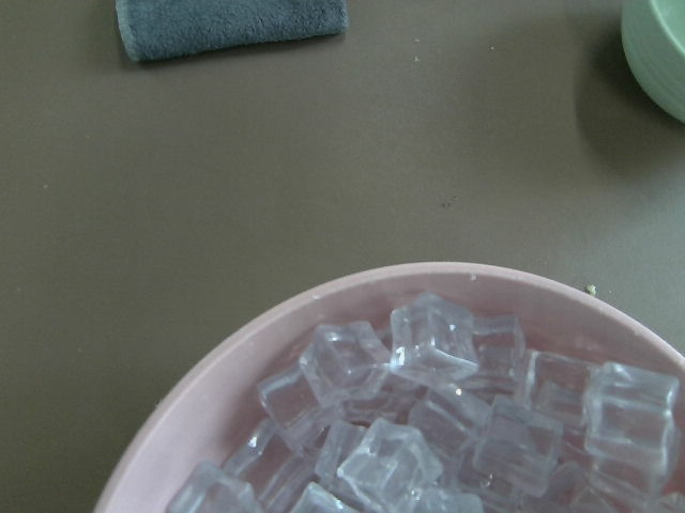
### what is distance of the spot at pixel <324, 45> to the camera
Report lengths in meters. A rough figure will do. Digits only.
0.28

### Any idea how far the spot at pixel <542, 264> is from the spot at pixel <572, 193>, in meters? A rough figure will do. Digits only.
0.04

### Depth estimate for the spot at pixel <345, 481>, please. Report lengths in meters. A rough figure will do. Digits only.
0.16

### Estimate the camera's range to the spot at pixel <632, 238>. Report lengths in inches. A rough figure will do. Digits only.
10

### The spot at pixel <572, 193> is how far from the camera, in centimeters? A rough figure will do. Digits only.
27

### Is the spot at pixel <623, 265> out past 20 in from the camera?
No.

